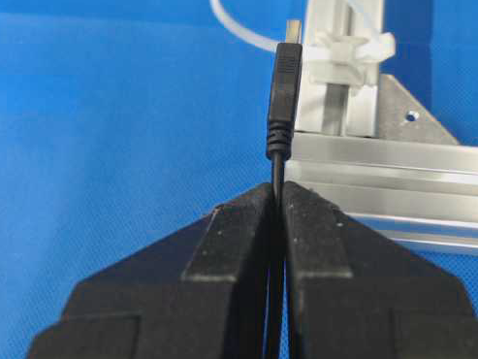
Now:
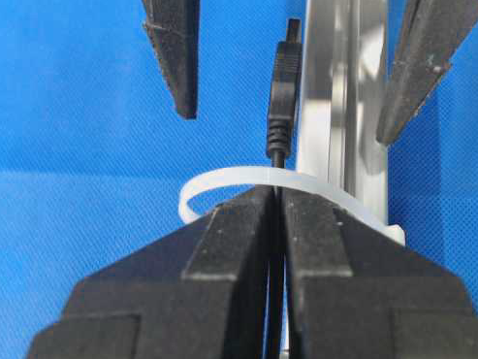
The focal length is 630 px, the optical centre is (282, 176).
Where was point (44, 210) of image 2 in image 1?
[94, 48]
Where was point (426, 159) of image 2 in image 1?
[420, 16]
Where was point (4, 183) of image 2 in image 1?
[60, 28]
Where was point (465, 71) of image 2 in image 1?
out of view
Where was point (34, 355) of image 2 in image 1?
on the gripper
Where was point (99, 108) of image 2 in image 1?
out of view
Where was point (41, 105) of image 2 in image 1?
out of view
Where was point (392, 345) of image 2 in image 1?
on the gripper
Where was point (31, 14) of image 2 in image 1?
out of view
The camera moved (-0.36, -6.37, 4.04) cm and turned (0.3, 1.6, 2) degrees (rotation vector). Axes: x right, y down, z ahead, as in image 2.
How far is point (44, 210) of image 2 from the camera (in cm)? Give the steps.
Same point in image 1: (94, 48)
Lens distortion: small
Corrected for the turn = (94, 48) rotated by (-0.3, -1.6, -2) degrees = (71, 57)
Parallax in y = 57 - 210 = -153 px
Pixels from centre = 57 - 176 = -119 px
Depth = (focal length * move down - pixels from centre * move ahead) / parallax = (630 * (-6.37) - (-119) * 4.04) / (-153) = (-4013.1 - (-480.76)) / (-153) = -3532.34 / (-153) = 23.1 cm
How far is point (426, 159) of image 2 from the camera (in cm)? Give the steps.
Same point in image 1: (420, 16)
Lens distortion: small
Corrected for the turn = (420, 16) rotated by (-0.3, -1.6, -2) degrees = (396, 16)
Parallax in y = 16 - 159 = -143 px
Pixels from centre = 16 - 176 = -160 px
Depth = (focal length * move down - pixels from centre * move ahead) / parallax = (630 * (-6.37) - (-160) * 4.04) / (-143) = (-4013.1 - (-646.4)) / (-143) = -3366.7 / (-143) = 23.5 cm
